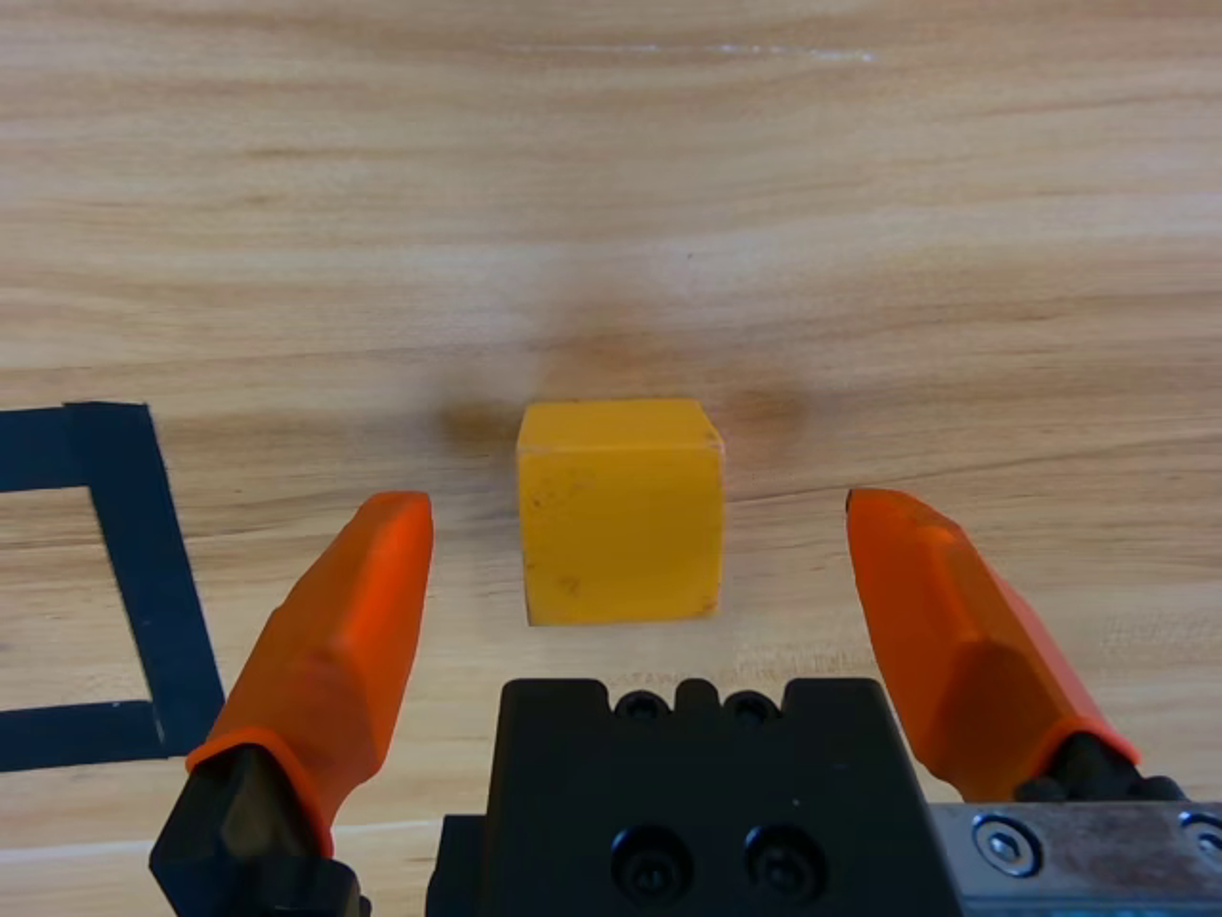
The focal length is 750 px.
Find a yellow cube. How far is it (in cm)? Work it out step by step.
Pixel: (621, 501)
Edges: (520, 511), (722, 511)
Span in pixels = 722 − 520 = 202 px
Real span ≈ 3.9 cm
Distance from the camera = focal length × real span ÷ span in pixels = 750 × 3.9 ÷ 202 = 14.5 cm
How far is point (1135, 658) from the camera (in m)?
0.211
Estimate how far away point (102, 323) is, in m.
0.168
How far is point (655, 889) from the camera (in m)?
0.066
